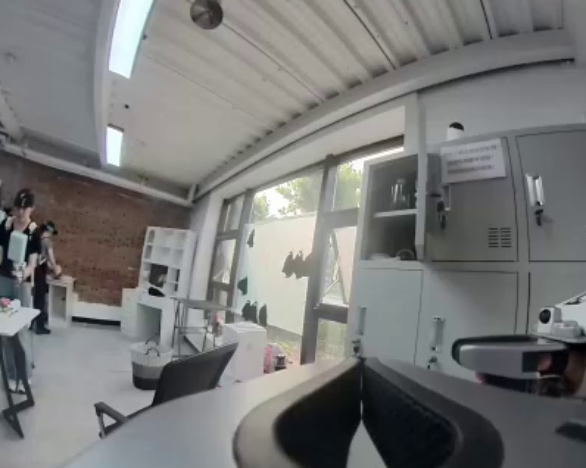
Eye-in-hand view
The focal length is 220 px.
Input: Is the spot at (234, 296) more remote from the camera than the spot at (367, 371)?
A) No
B) Yes
Output: B)
Input: Tell me the distance from the camera to the spot at (473, 333).
A) 0.936 m
B) 0.449 m
C) 1.950 m
Output: B)
Input: How much is the distance from the spot at (452, 90) to the spot at (367, 371)?
A) 2.975 m
B) 1.033 m
C) 1.753 m
Output: C)
